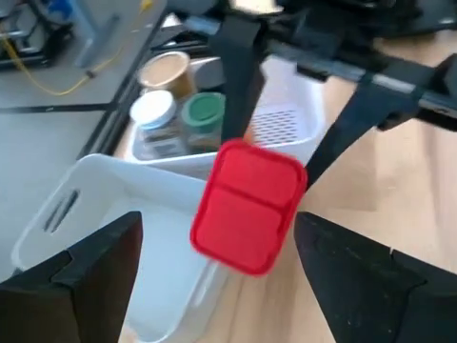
Against the red-lidded box @ column 257, row 182 as a reference, what is the depth of the green-lidded jar relative to the camera? Answer farther or closer. farther
Which side of the image would the white slotted bin @ column 115, row 187 move toward on its way to the green-lidded jar, the left or the right? right
To back the gripper away from the red-lidded box @ column 257, row 182 along the image's horizontal axis, should it move left or right? left
Say whether the white slotted bin @ column 115, row 187 appears up or down from the green-lidded jar in the image. down
With the camera as the reference point, is the white slotted bin @ column 115, row 187 closer or farther than the red-lidded box @ column 257, row 182? farther
From what you can see on screen, is the green-lidded jar up or down from the red-lidded box @ column 257, row 182? up
